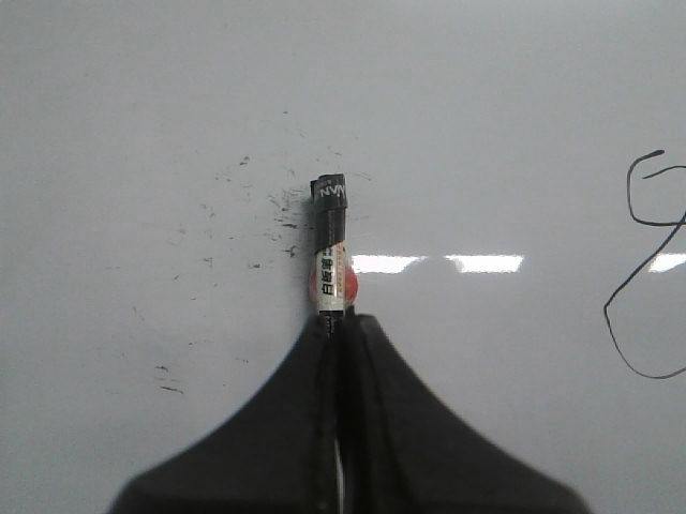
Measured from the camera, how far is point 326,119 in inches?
13.40

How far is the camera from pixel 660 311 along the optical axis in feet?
1.100

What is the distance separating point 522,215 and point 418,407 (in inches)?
11.06

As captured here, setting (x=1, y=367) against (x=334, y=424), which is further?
(x=1, y=367)

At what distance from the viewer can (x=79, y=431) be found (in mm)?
318

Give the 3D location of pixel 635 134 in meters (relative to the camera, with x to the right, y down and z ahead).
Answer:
(0.191, -0.065, 0.349)

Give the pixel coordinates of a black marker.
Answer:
(331, 241)

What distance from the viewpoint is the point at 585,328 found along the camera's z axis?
33.3cm

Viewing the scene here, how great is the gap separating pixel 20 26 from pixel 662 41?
1.384 feet

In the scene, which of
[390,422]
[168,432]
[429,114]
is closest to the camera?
[390,422]

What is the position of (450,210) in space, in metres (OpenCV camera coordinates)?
(0.069, -0.015, 0.338)

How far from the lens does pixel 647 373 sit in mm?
331

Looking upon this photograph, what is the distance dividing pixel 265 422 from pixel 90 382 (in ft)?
0.952

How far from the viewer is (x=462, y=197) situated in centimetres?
33.9

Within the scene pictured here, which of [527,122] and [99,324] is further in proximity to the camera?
[527,122]

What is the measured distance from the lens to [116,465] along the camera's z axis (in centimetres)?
31.7

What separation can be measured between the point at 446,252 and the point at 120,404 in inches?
8.69

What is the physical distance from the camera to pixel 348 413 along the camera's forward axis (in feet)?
0.326
